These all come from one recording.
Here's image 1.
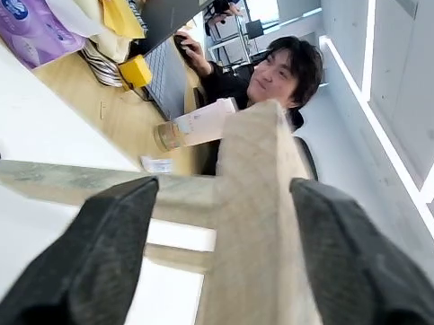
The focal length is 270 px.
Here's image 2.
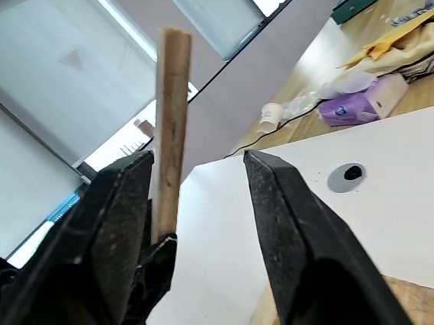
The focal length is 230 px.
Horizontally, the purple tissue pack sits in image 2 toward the right.
